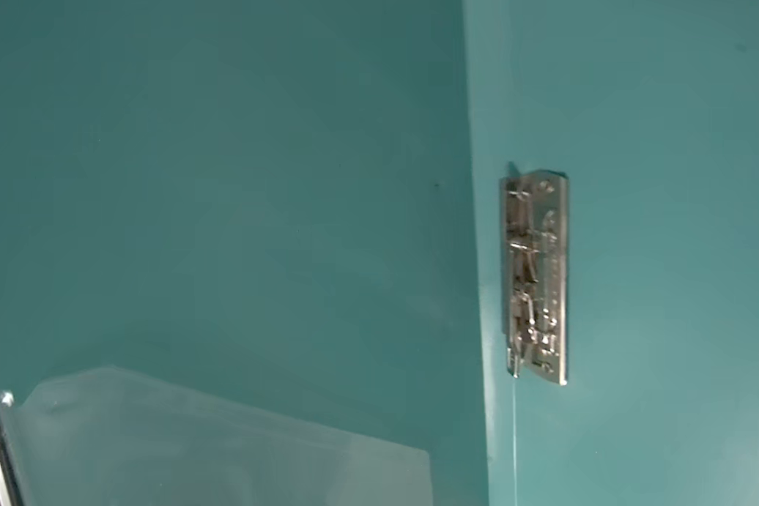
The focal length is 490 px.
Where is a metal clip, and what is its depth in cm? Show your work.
Location: (532, 195)
Edges: (534, 172), (534, 371)
Apparent size = 371 - 172 = 199 px
Real size: about 9.7 cm
Depth = focal length * real size / apparent size = 490 * 9.7 / 199 = 23.9 cm
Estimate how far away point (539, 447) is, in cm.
26.8
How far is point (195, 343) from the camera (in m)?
0.212
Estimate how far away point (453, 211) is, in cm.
27.2
